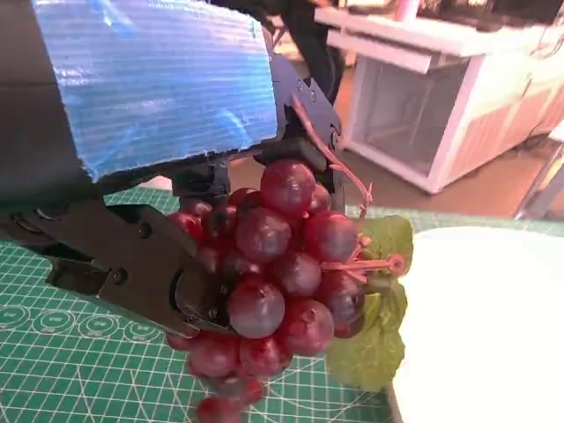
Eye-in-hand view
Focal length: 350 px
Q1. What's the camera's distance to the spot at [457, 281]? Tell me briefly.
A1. Close to 292 millimetres.

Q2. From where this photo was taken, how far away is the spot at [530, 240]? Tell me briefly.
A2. 286 millimetres from the camera.

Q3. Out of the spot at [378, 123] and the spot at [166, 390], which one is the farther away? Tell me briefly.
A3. Probably the spot at [378, 123].

